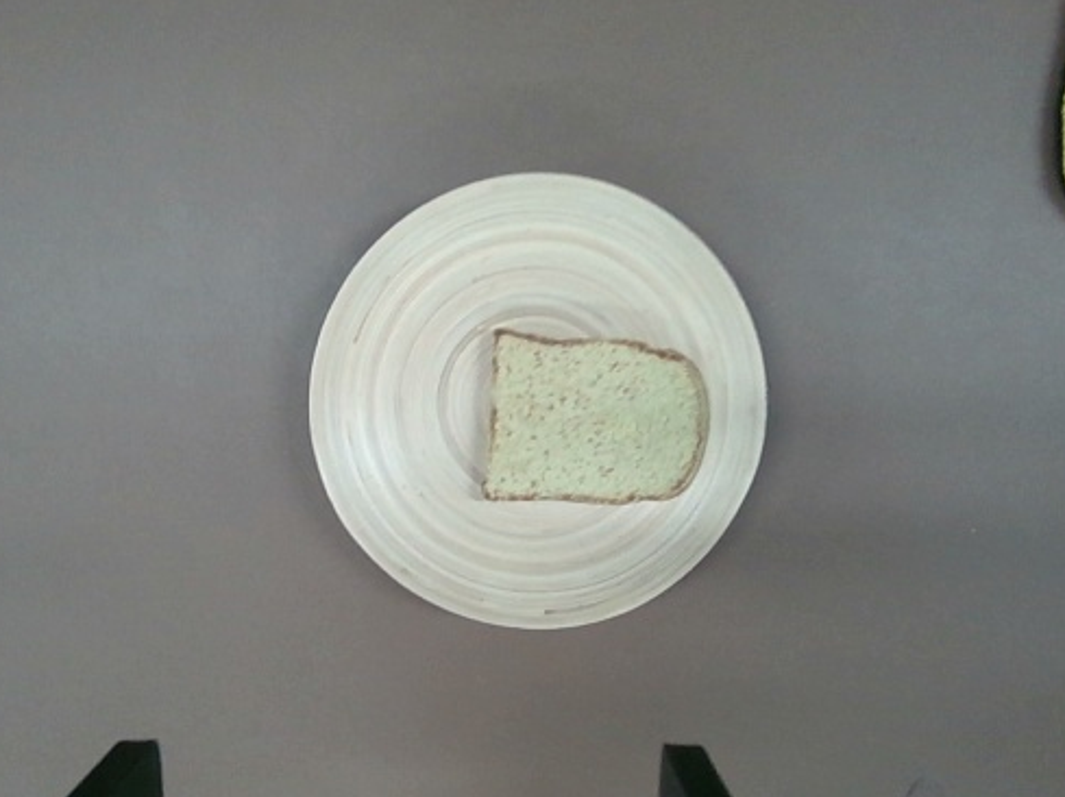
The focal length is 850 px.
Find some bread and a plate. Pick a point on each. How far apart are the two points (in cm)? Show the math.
Bread: pixel (600, 421), depth ≈ 56.7 cm
Plate: pixel (560, 258), depth ≈ 56.3 cm
Difference across the image ≈ 11.2 cm
Depth difference = 56.7 - 56.3 = 0.4 cm
Distance = √(difference across the image² + depth difference²) = √(11.2² + 0.4²) = 11.2 cm
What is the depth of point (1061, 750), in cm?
62.6
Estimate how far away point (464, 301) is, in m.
0.57
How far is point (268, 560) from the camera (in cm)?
62.1
